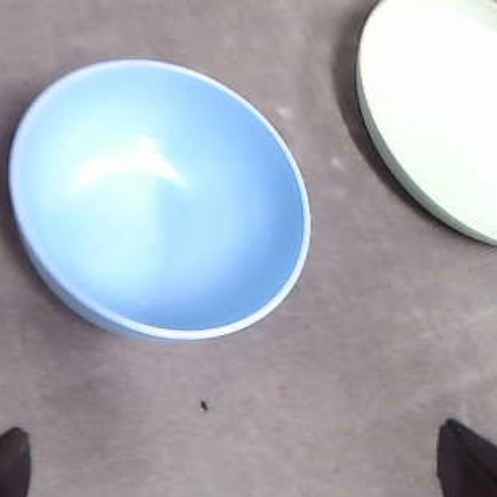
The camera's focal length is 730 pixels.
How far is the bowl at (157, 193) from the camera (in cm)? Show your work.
Physical size ≈ 13.8 cm
Edge pixels: (12, 199), (307, 199)
Size in the image = 307 - 12 = 295 px
Depth = focal length · physical size / size in the image = 730 · 13.8 / 295 = 34.1 cm
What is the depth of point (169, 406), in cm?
33.9
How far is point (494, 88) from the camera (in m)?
0.520
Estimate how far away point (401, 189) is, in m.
0.453
